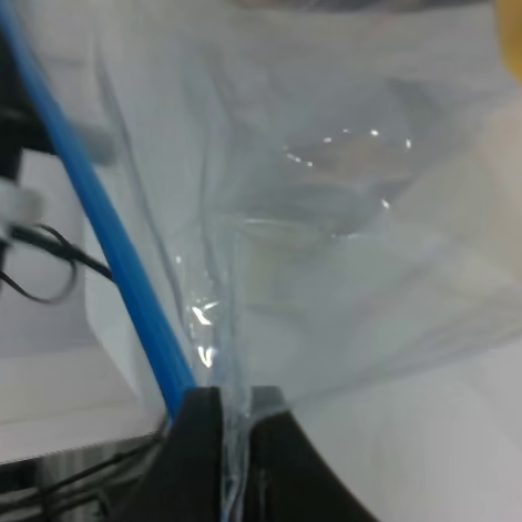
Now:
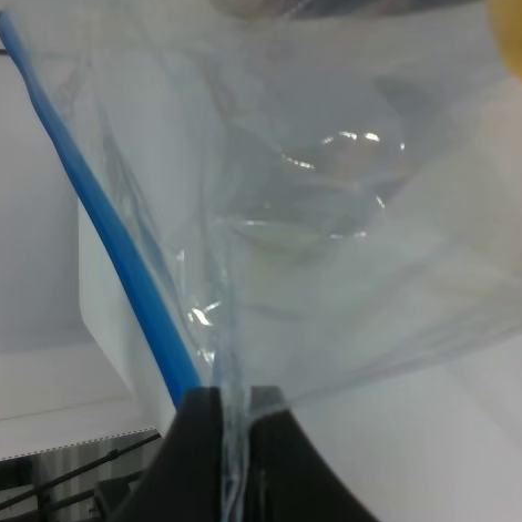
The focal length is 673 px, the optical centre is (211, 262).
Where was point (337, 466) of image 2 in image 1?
on the gripper
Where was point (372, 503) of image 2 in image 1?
on the gripper
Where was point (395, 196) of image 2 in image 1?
[398, 198]
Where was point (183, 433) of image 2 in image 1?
on the gripper
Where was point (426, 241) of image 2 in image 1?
[432, 244]
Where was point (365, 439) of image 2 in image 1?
[370, 442]
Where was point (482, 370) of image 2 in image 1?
[489, 374]
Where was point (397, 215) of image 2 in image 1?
[403, 218]
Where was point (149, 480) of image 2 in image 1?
on the gripper
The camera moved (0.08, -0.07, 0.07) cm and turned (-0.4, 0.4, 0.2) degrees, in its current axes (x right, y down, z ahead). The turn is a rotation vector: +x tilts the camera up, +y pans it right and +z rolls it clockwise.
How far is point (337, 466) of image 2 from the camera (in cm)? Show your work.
Same point in image 1: it moves with the camera, so can't triangulate
Estimated depth ≈ 9.0 cm
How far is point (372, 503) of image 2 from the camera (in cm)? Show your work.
Same point in image 1: it moves with the camera, so can't triangulate
Estimated depth ≈ 8.2 cm
